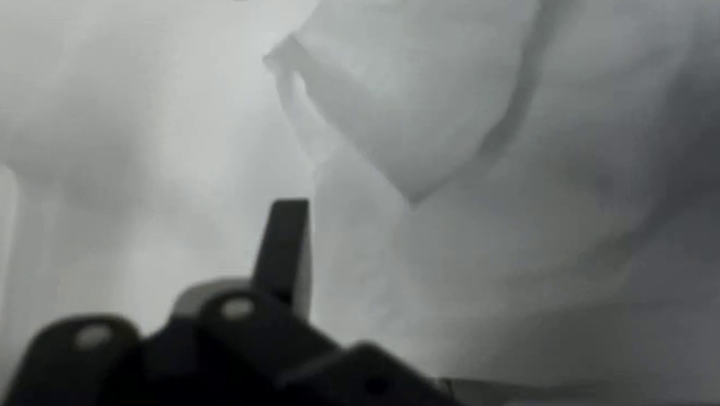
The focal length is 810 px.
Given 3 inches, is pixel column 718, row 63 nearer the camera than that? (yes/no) No
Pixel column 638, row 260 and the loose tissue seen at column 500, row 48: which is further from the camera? Pixel column 638, row 260, by depth.
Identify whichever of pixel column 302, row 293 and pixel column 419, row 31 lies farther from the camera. Pixel column 419, row 31, I'd say.
